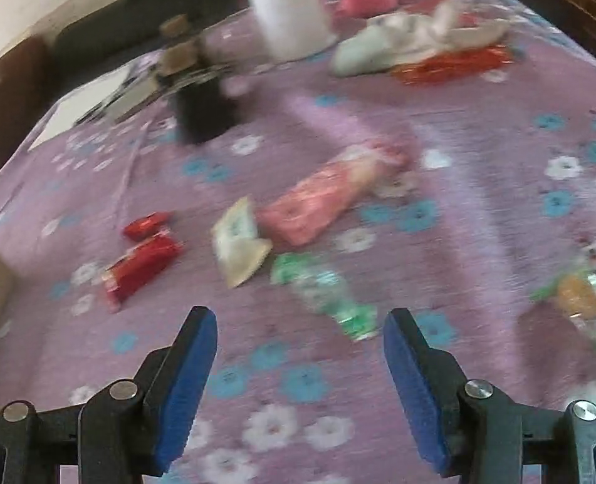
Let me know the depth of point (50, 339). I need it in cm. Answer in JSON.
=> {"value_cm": 24.5}
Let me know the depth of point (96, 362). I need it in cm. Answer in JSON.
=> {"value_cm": 22.0}
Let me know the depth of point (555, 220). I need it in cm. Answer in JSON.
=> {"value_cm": 18.8}
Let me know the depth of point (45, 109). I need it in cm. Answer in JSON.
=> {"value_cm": 147.0}
